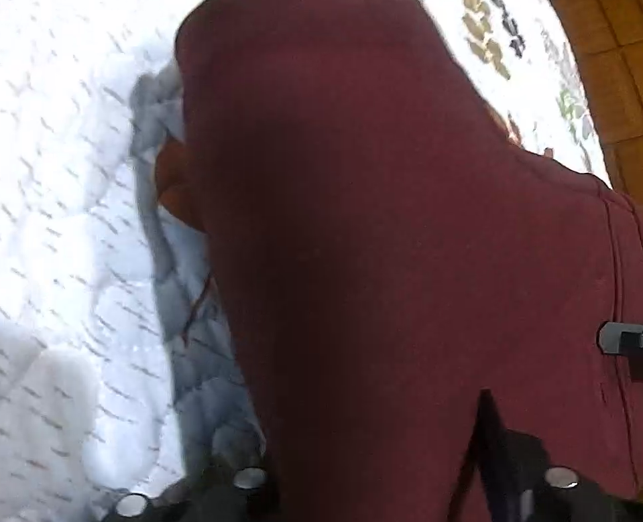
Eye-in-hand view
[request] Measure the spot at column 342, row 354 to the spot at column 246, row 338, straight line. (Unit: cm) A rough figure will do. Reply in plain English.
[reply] Approximately 2 centimetres.
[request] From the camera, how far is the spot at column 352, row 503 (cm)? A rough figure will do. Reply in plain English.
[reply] Maybe 7 centimetres.
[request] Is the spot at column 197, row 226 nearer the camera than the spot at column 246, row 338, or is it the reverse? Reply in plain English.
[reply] Should be the spot at column 246, row 338.
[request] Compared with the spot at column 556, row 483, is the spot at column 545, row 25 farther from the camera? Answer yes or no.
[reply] Yes
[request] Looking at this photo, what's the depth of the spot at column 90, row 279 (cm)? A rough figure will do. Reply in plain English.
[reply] About 9 centimetres.
